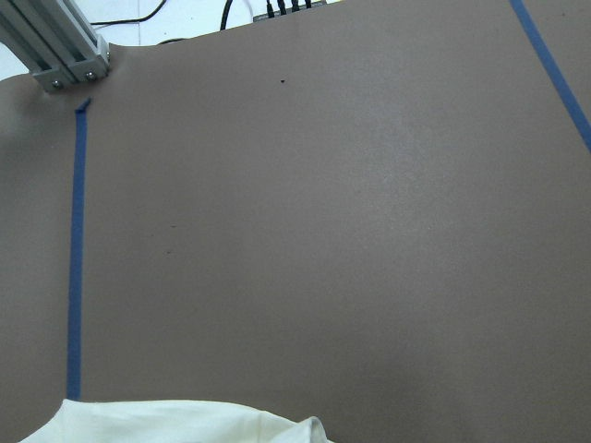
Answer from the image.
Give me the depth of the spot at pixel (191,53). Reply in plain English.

The distance between the lens and the spot at pixel (191,53) is 40.3 cm.

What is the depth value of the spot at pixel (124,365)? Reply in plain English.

The spot at pixel (124,365) sits 29.4 cm from the camera.

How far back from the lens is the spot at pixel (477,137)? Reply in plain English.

The distance between the camera and the spot at pixel (477,137) comes out to 32.8 cm.

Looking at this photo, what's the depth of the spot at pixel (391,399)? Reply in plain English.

From the viewpoint of this photo, the spot at pixel (391,399) is 26.3 cm away.

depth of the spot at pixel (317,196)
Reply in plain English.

The distance between the lens and the spot at pixel (317,196) is 32.6 cm.

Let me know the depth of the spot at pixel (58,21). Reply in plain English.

The range from the camera to the spot at pixel (58,21) is 34.0 cm.

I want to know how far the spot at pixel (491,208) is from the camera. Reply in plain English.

The distance between the camera and the spot at pixel (491,208) comes out to 30.4 cm.

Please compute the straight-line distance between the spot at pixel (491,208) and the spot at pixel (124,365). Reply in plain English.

Between the spot at pixel (491,208) and the spot at pixel (124,365), the distance is 28.0 cm.

